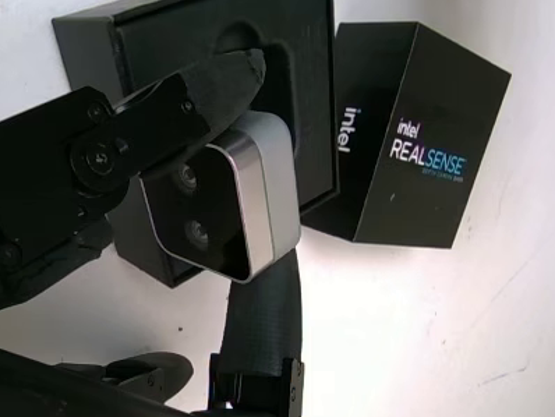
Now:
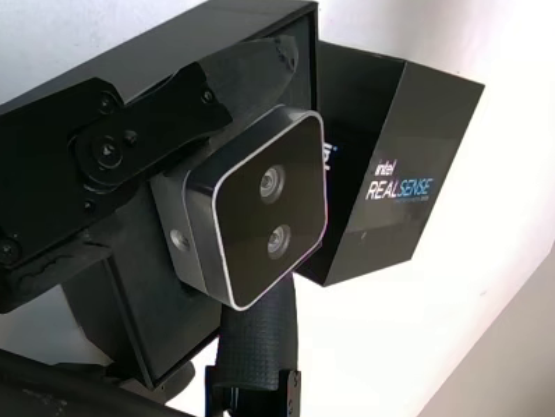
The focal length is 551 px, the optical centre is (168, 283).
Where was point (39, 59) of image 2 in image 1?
[88, 1]
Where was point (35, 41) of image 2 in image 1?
out of view
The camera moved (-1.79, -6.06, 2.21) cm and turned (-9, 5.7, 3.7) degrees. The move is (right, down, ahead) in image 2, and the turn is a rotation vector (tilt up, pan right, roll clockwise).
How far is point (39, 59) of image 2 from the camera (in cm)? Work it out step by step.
In image 1: (88, 1)
Lens distortion: small
Corrected for the turn = (88, 1) rotated by (9, -5.7, -3.7) degrees = (-4, -119)
Parallax in y = -119 - 59 = -178 px
Pixels from centre = -119 - 283 = -402 px
Depth = (focal length × move down - pixels from centre × move ahead) / parallax = (551 × (-6.06) - (-402) × 2.21) / (-178) = (-3339.06 - (-888.42)) / (-178) = -2450.64 / (-178) = 13.8 cm
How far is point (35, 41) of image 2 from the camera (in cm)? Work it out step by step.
In image 1: out of view, so can't triangulate
Estimated depth ≈ 13.5 cm
